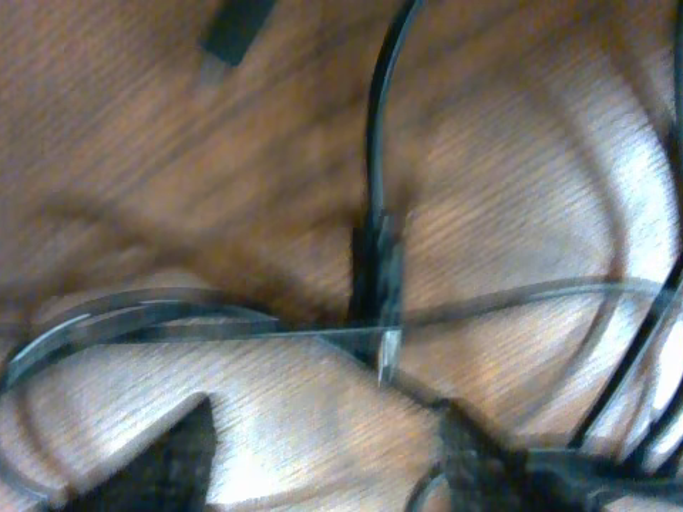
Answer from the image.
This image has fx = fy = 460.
[INFO] distance from camera to pixel (x=446, y=310): 118mm
[INFO] range pixel (x=258, y=187) to pixel (x=263, y=66): 26mm
[INFO] pixel (x=443, y=320) z distance from camera: 118mm
[INFO] pixel (x=370, y=235) z distance from camera: 110mm
[INFO] depth of pixel (x=258, y=187): 105mm
[INFO] measured distance pixel (x=325, y=175) to pixel (x=39, y=259): 68mm
[INFO] estimated depth of pixel (x=39, y=259): 105mm
